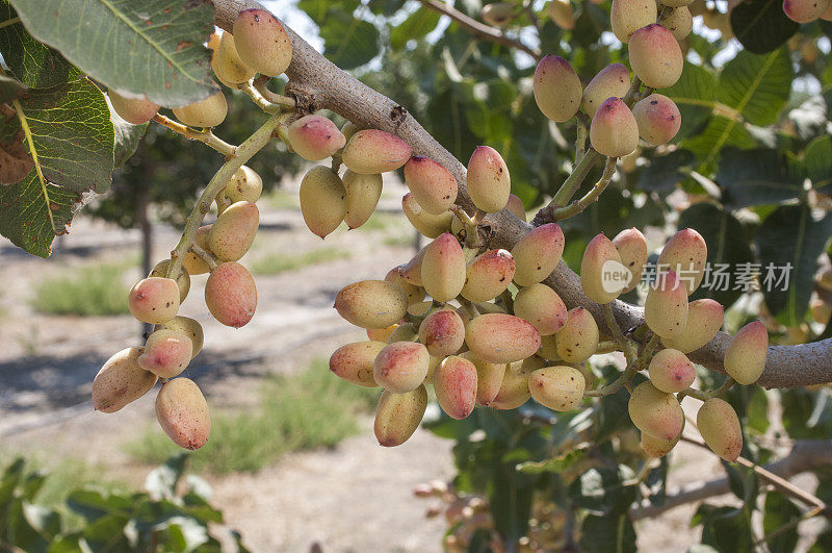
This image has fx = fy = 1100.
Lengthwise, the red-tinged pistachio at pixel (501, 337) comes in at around 23 mm.
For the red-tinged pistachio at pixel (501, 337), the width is 15 mm.
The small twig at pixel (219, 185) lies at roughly 331 mm from the camera.
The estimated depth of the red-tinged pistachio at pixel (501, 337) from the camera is 342 mm.
